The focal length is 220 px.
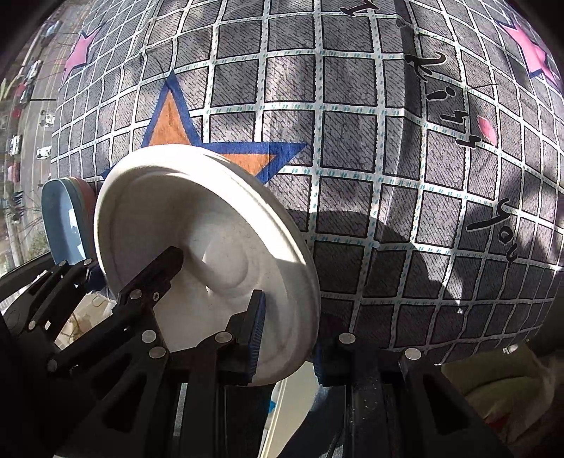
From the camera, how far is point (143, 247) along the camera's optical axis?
118 millimetres

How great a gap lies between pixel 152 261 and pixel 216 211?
54 mm

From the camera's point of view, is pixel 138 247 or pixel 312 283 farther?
pixel 138 247

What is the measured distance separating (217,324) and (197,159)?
109mm

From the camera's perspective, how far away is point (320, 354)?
7.0 cm

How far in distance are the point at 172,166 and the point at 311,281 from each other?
0.064 m

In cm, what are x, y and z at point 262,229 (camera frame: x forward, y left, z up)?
(6.8, 0.7, 0.3)

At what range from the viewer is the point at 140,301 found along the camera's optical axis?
8.8 cm

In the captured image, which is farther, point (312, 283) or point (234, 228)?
point (234, 228)

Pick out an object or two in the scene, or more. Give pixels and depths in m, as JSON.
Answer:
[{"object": "plate", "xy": [197, 232], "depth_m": 0.122}]

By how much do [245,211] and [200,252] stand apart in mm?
74

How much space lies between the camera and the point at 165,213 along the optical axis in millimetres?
112

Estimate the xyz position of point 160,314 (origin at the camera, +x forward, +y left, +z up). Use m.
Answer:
(0.125, 0.086, -0.052)

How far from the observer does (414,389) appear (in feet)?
0.145

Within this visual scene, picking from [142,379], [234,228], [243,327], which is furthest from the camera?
[234,228]

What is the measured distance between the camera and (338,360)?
66 mm

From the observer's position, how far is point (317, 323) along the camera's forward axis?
0.077m

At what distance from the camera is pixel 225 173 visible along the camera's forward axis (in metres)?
0.065
